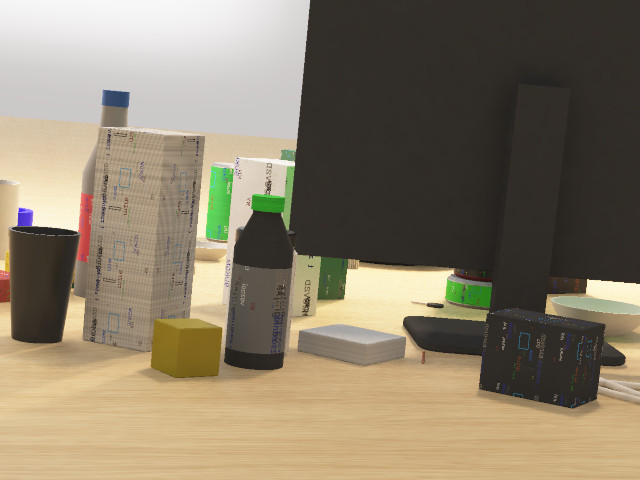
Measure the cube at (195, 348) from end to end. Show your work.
Physical size: about 6.0 cm
Endpoints: (152, 345), (220, 350)
Size in the image = sqrt((220 - 152)^2 + (350 - 345)^2) = 68 px
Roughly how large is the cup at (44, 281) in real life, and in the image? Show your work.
Physical size: about 11.4 cm
Endpoints: (44, 227), (44, 343)
Size in the image = 343 - 227 = 116 px
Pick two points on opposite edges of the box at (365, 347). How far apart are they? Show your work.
Physical size: about 10.7 cm
Endpoints: (299, 334), (404, 355)
Size in the image = sqrt((404 - 299)^2 + (355 - 334)^2) = 107 px
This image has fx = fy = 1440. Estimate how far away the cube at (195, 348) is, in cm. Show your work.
Distance from the camera = focal length * physical size / size in the image = 1440 * 6.0 / 68 = 127.1 cm
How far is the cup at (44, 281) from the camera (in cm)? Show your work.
Distance from the camera = focal length * physical size / size in the image = 1440 * 11.4 / 116 = 141.5 cm
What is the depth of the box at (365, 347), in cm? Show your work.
Distance from the camera = focal length * physical size / size in the image = 1440 * 10.7 / 107 = 144.0 cm
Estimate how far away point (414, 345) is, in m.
1.494
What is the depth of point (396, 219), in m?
1.529
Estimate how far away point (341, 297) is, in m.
1.765
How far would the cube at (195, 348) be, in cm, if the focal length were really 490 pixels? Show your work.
Distance from the camera = focal length * physical size / size in the image = 490 * 6.0 / 68 = 43.2 cm
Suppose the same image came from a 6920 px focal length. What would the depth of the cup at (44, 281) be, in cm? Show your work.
Distance from the camera = focal length * physical size / size in the image = 6920 * 11.4 / 116 = 680.1 cm
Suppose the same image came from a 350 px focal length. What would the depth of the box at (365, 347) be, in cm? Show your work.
Distance from the camera = focal length * physical size / size in the image = 350 * 10.7 / 107 = 35.0 cm
